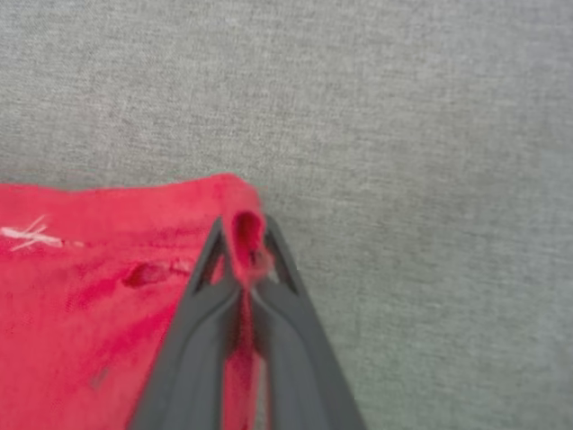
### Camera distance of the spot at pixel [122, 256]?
13.9 cm

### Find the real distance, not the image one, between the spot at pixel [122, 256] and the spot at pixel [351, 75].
10.0 cm

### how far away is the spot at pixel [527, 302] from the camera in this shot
14.2 cm

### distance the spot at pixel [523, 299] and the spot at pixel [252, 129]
10.1 cm

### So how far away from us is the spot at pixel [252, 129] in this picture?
15.3 cm

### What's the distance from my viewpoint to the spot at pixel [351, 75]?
15.6 cm

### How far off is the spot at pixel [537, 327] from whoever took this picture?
14.0 cm

